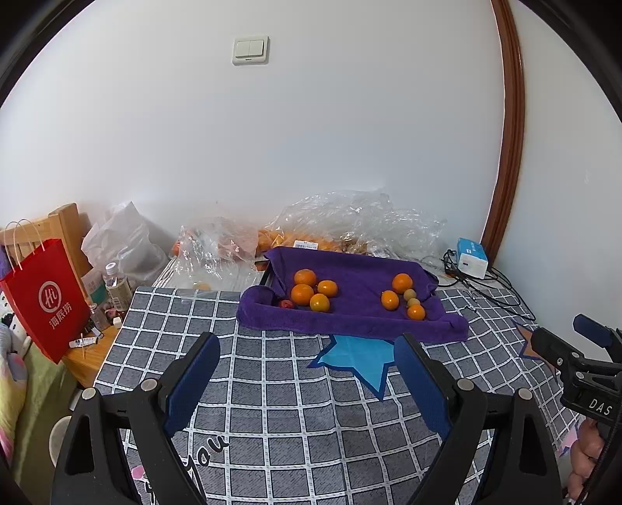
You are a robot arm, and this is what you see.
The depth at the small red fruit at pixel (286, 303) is 15 inches.
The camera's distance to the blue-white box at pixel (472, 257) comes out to 21 inches.
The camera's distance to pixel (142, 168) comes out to 21 inches.
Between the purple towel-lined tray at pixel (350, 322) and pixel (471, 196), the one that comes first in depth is the purple towel-lined tray at pixel (350, 322).
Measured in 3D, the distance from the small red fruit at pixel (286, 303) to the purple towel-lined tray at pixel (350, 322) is 4 inches.
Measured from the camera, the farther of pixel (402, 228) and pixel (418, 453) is pixel (402, 228).
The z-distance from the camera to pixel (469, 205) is 24 inches.
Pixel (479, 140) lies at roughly 20 inches from the camera.
